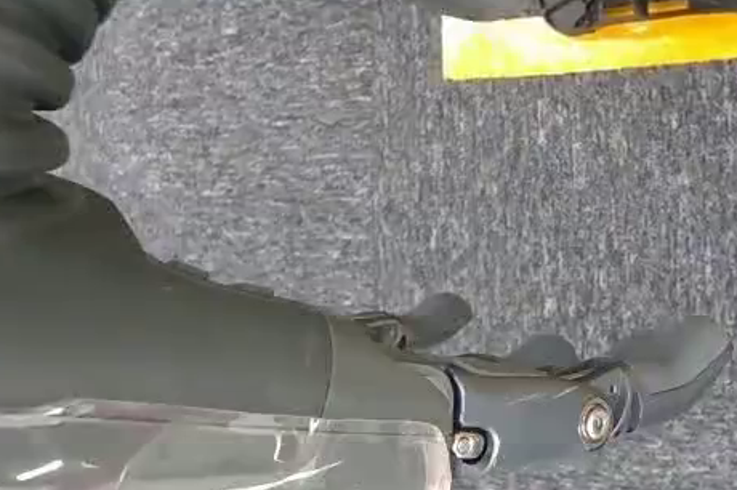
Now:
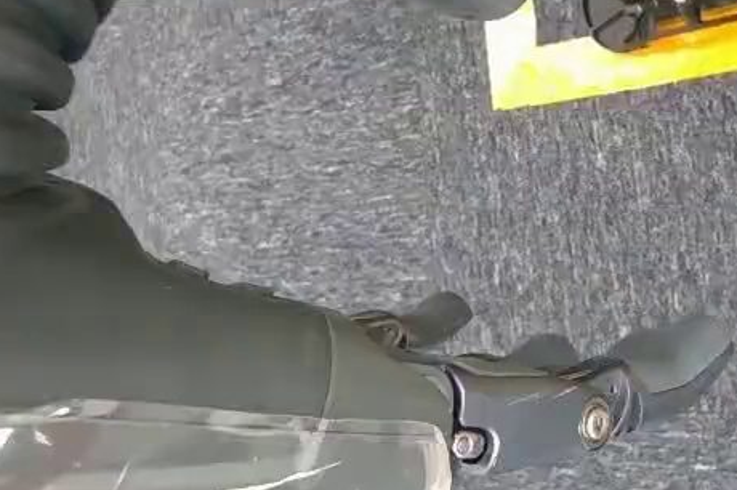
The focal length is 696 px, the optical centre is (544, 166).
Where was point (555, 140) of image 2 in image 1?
[500, 114]
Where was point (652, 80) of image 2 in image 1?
[598, 65]
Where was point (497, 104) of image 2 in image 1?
[447, 74]
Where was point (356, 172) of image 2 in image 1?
[304, 128]
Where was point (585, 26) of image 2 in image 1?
[538, 6]
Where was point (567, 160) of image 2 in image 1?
[510, 135]
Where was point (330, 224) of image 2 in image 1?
[275, 178]
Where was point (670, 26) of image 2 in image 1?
[618, 14]
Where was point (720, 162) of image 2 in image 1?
[653, 150]
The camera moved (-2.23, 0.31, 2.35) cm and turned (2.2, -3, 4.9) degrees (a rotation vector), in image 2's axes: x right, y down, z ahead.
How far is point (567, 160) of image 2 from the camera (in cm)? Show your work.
Match in image 1: (510, 135)
Lens distortion: small
Corrected for the turn = (510, 135) rotated by (-2.2, 3, -4.9) degrees = (545, 163)
Disparity in x = 545 - 567 = -22 px
Pixels from centre = 545 - 544 = 1 px
Depth = (focal length * move right - pixels from centre * move ahead) / disparity = (696 * (-2.23) - 1 * 2.35) / (-22) = (-1552.08 - 2.35) / (-22) = -1554.43 / (-22) = 70.7 cm
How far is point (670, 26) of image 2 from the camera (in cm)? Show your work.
Match in image 1: (618, 14)
Lens distortion: small
Corrected for the turn = (618, 14) rotated by (-2.2, 3, -4.9) degrees = (642, 34)
Disparity in x = 642 - 670 = -28 px
Pixels from centre = 642 - 544 = 98 px
Depth = (focal length * move right - pixels from centre * move ahead) / disparity = (696 * (-2.23) - 98 * 2.35) / (-28) = (-1552.08 - 230.3) / (-28) = -1782.38 / (-28) = 63.7 cm
